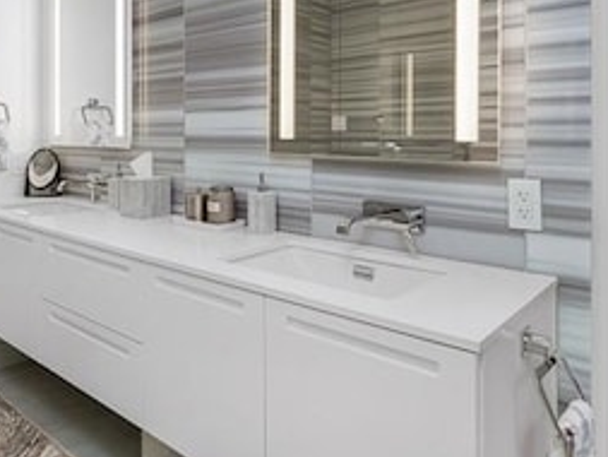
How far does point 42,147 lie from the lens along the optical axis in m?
3.00

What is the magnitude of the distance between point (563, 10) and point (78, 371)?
6.21 ft

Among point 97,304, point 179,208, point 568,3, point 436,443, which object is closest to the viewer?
point 436,443

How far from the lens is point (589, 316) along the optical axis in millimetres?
1505

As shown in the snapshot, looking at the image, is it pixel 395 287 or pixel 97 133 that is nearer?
pixel 395 287

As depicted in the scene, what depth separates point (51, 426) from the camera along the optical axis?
2.43m

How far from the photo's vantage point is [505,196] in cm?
157

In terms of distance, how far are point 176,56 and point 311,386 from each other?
1.62 meters

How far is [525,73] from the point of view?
1.49m

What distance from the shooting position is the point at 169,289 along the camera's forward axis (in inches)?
63.2

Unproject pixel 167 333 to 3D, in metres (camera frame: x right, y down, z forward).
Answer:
(-0.41, 0.28, 1.63)

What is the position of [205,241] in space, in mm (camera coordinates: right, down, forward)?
(-347, 28, 1876)

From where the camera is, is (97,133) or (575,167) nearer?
(575,167)

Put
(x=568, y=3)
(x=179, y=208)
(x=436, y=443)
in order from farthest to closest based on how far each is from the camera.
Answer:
1. (x=179, y=208)
2. (x=568, y=3)
3. (x=436, y=443)

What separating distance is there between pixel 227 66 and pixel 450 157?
39.2 inches

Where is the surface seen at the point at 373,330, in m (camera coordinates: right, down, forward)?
(0.13, 0.19, 1.21)

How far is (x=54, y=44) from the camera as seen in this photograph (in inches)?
113

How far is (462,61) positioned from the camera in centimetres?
159

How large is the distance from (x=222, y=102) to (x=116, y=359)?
3.43ft

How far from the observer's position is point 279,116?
2.02m

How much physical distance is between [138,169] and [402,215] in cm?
133

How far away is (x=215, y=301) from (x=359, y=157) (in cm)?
69
